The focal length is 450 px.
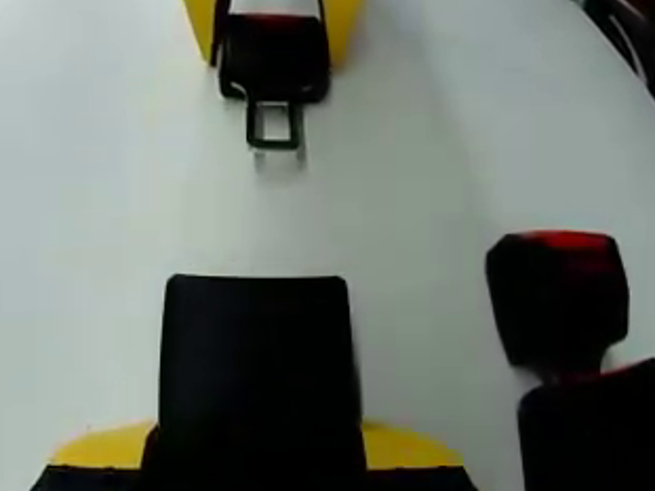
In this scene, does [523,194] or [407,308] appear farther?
[523,194]

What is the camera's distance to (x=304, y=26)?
190 millimetres

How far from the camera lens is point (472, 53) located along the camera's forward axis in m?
0.24

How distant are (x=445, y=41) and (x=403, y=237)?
149 millimetres

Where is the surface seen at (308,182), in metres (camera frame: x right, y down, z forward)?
(-0.007, -0.025, 0.177)

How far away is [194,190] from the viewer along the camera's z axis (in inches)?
6.65

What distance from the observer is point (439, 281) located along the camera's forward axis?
16.2cm

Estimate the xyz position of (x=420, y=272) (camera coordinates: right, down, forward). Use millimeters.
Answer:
(34, 10, 163)

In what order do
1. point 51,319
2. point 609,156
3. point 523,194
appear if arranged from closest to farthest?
point 51,319
point 523,194
point 609,156

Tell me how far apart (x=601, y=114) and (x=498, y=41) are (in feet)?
0.27

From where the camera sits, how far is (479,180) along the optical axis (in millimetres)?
190

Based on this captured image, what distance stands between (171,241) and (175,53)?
119 mm

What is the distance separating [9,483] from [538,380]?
18.4 cm

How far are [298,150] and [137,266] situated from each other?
8.2 cm

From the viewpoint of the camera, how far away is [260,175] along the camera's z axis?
17.7 centimetres

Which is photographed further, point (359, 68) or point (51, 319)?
point (359, 68)

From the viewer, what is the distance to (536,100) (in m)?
0.23

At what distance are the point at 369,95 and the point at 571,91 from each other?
14.1 cm

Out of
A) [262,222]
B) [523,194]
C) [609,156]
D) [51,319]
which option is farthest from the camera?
[609,156]

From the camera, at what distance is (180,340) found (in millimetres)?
105

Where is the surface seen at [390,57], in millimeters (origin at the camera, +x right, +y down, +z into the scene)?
(38, -102, 229)

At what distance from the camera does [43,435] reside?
113mm

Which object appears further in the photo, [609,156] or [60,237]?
[609,156]
